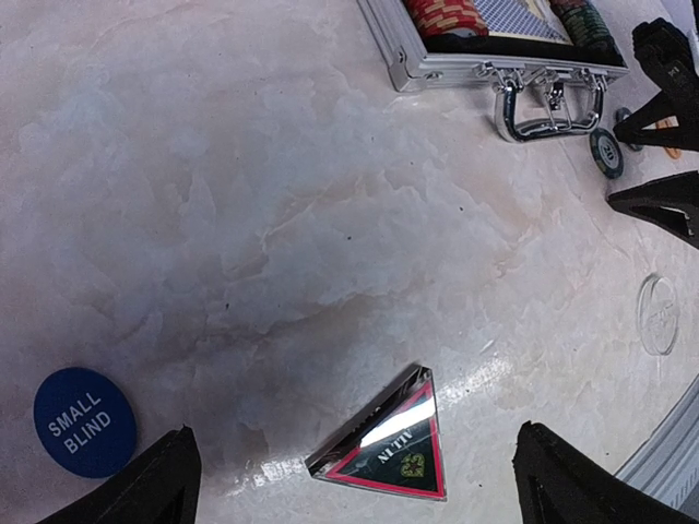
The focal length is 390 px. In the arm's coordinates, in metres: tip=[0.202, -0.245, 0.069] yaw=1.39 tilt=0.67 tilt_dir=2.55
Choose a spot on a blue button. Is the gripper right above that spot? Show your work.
Blue button: at (83, 415)
Going straight down, the gripper lands at: (308, 405)
Error right in the picture: about -0.097 m
Error up in the picture: about -0.005 m
Picture right, in the arm's axes = (cos(yaw), sin(yaw)) = (cos(1.39), sin(1.39)) = (0.180, 0.984)
Picture up, in the arm's axes = (-sin(yaw), cos(yaw)) = (-0.984, 0.180)
Move = error right * picture right + error up * picture up = -0.097 * (0.180, 0.984) + (-0.005) * (-0.984, 0.180) = (-0.013, -0.096) m
Target = tip + move = (0.202, -0.245) + (-0.013, -0.096) = (0.189, -0.341) m
Length of the move = sqrt((-0.013)^2 + (-0.096)^2) = 0.097 m
Lined up (within 0.02 m)? 0.097 >= 0.02, so no
